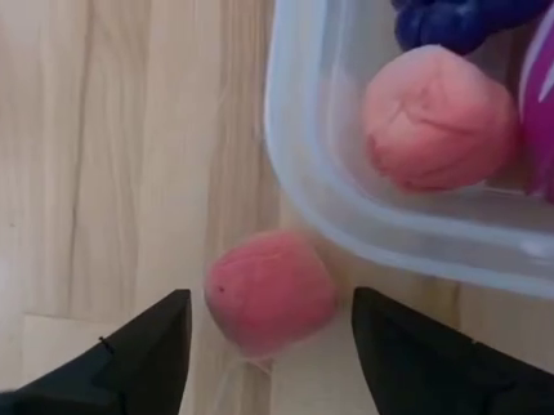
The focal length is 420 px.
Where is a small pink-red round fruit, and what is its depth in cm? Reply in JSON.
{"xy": [271, 293], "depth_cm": 10.2}
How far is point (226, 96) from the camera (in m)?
0.127
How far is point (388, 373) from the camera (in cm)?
8.5
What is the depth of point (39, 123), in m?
0.153
